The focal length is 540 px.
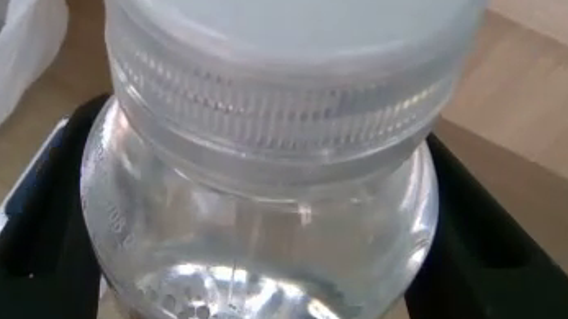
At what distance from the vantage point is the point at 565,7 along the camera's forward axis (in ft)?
0.987

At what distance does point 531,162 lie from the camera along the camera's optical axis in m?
0.579

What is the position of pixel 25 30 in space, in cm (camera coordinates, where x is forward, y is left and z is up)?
(36.9, 19.2, 9.6)

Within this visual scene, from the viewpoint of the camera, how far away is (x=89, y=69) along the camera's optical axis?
0.489m

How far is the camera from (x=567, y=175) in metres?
0.579

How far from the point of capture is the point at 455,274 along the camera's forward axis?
0.087 meters

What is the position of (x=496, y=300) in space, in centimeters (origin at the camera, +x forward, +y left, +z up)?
(8.1, -2.9, -1.9)

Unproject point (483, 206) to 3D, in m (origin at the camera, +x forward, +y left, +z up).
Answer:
(0.096, -0.032, -0.008)

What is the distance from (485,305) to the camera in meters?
0.080

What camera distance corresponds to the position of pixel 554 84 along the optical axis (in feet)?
1.637

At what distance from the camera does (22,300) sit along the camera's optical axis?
0.234ft

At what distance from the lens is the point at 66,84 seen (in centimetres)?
47.7
